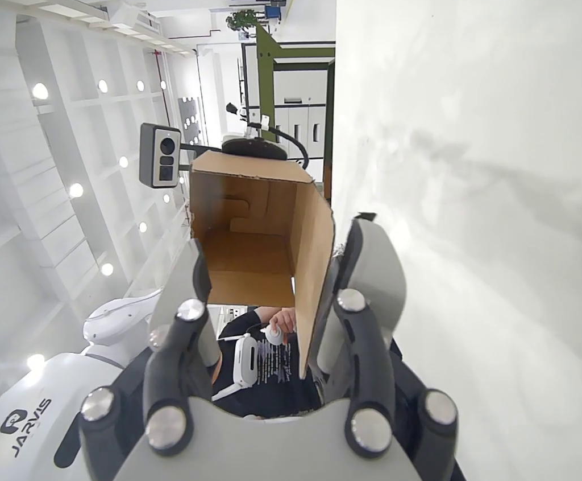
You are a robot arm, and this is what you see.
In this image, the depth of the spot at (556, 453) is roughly 0.153 m.
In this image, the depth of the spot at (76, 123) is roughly 3.382 m.
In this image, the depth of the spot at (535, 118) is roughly 0.156 m.
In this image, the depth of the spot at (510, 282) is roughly 0.190 m.
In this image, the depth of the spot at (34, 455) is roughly 0.283 m.
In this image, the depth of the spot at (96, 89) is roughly 3.577 m.
